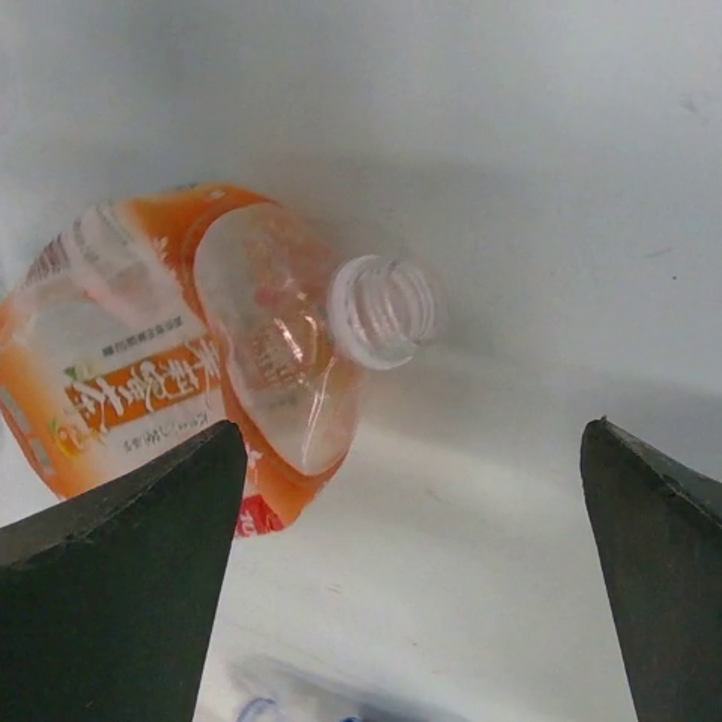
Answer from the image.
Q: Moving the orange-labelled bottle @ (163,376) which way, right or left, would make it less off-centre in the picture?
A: right
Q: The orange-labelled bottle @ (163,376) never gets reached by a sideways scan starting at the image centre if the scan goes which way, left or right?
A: right
